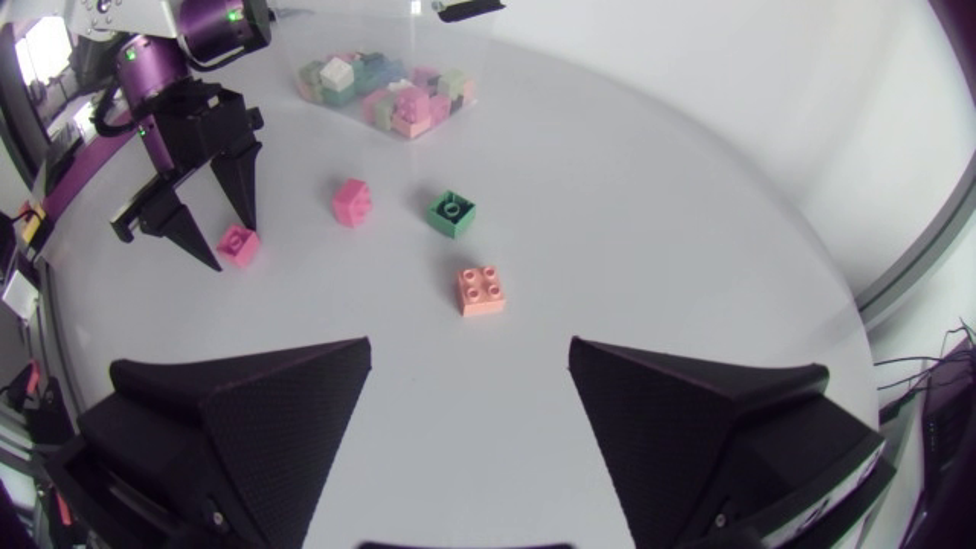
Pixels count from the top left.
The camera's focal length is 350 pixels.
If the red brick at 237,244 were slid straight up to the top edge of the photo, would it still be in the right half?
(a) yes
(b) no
(b) no
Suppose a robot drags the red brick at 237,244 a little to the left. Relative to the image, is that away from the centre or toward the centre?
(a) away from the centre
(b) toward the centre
(a) away from the centre
